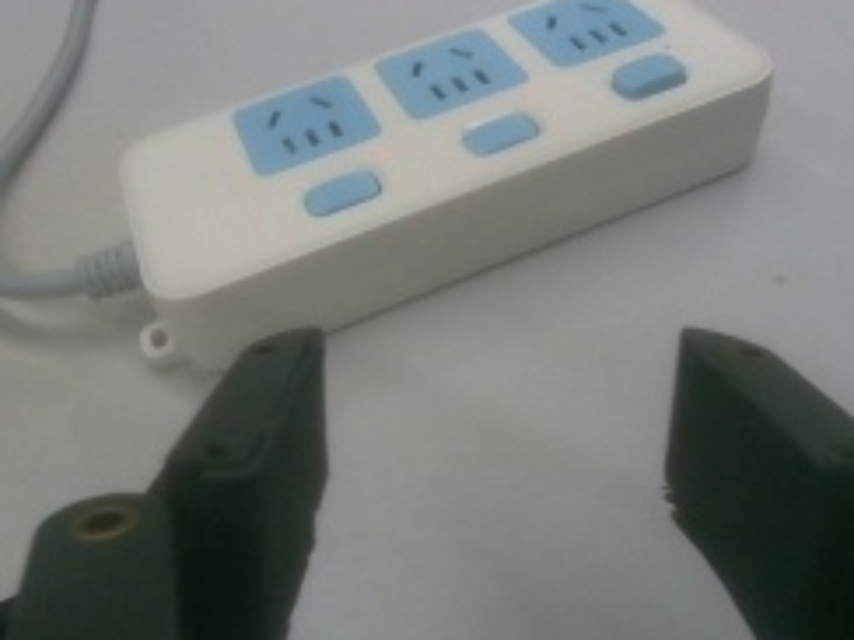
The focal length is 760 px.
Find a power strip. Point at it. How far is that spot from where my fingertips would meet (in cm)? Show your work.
Where the fingertips would meet: pixel (492, 376), depth ≈ 11.2 cm
Power strip: pixel (344, 194), depth ≈ 18.2 cm
Ahead = object depth − fingertip depth = 18.2 − 11.2 = 7.0 cm
Right of the fingertips ≈ -3.0 cm
Down from the fingertips ≈ -3.9 cm
Total distance = √(ahead² + right² + down²) = √(7.0² + (-3.0)² + (-3.9)²) = 8.6 cm
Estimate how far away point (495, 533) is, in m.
0.154
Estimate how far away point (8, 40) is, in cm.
32.1
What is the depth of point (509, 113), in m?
0.193
